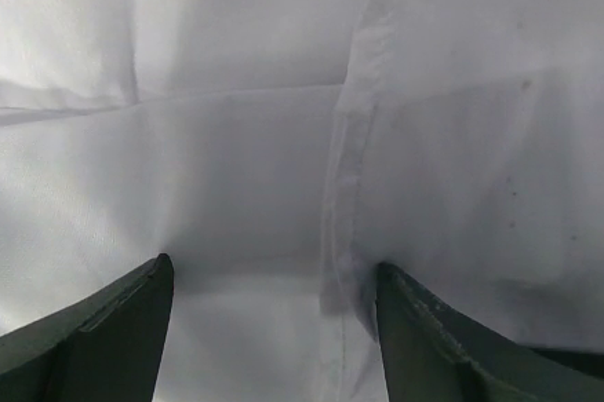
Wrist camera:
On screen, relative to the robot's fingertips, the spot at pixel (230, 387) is lower.
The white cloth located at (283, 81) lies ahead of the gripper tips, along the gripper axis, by 3.4 centimetres.
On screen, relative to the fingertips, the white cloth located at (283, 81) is higher.
